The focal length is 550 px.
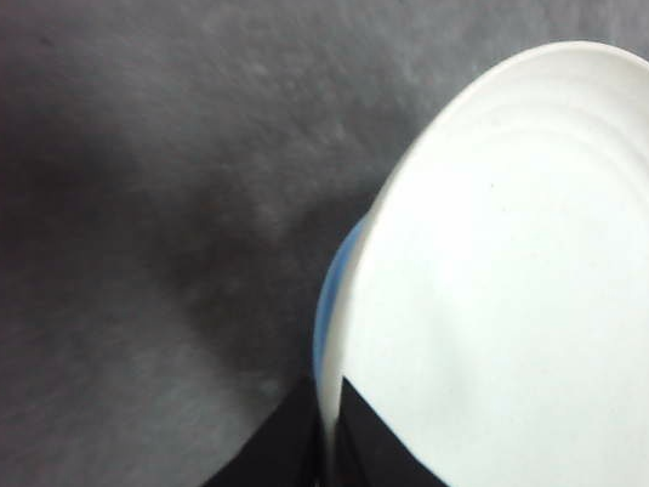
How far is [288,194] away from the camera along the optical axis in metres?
0.302

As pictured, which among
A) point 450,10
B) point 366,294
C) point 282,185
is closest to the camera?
point 366,294

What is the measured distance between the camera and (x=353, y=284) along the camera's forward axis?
10.2cm

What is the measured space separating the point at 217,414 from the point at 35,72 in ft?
0.599

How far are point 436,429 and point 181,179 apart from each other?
188 mm

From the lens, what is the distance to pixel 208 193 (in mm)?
283

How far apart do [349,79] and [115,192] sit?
160 mm

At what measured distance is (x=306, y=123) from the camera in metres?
0.321

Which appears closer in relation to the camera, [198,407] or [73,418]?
[73,418]

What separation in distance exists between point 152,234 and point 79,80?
0.275 ft

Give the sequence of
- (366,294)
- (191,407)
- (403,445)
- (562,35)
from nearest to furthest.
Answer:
(403,445), (366,294), (191,407), (562,35)

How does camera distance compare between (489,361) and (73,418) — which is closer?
(489,361)

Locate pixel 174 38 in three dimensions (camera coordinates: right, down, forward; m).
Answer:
(-0.081, -0.110, 0.302)

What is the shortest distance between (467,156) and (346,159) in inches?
7.13

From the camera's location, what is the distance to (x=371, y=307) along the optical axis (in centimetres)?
12.6

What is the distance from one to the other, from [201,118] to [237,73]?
0.122 ft

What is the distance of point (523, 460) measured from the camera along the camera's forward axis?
0.549ft

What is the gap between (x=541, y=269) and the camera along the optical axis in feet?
0.584

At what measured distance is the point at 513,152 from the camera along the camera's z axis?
160 mm

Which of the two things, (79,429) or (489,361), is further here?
(79,429)

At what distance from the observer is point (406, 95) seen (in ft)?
1.177

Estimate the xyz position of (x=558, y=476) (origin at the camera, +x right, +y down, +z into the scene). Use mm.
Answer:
(76, 76, 178)

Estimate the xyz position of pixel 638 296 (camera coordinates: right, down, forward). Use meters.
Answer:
(0.121, 0.021, 0.213)
